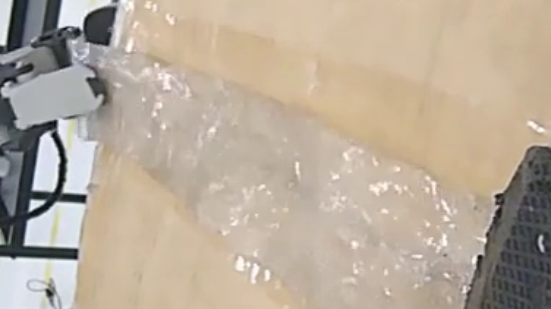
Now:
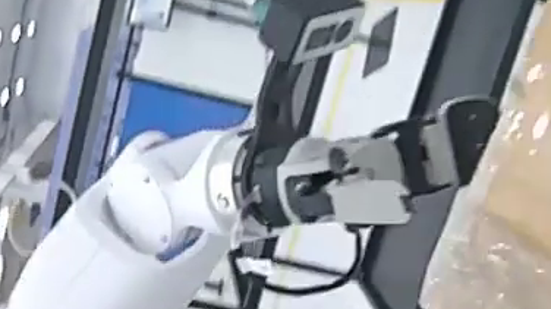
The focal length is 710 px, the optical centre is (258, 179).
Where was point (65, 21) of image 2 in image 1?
out of view
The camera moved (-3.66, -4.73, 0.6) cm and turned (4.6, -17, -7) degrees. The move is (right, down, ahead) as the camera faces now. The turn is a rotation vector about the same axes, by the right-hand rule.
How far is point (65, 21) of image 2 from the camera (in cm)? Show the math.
Match in image 1: out of view, so can't triangulate
Depth ≈ 613.6 cm
